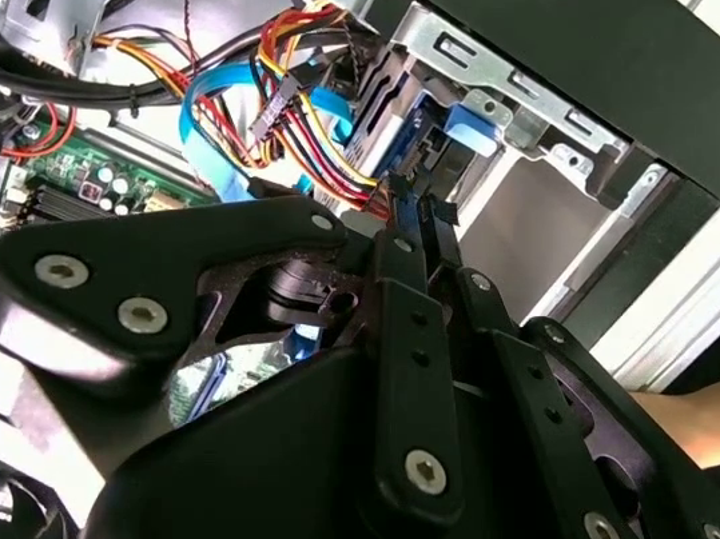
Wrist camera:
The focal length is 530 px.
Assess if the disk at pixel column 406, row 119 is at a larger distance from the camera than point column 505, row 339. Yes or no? Yes.
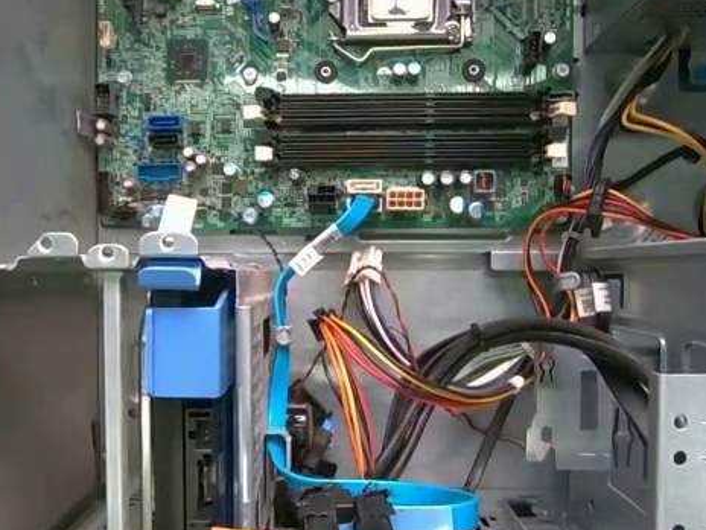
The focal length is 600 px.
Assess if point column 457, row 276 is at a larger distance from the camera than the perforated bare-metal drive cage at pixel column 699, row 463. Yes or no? Yes.
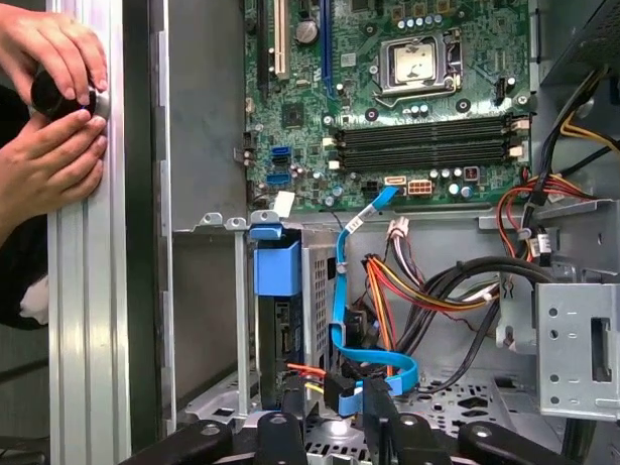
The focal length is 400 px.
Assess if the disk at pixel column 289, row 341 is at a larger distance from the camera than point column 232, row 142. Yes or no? No.
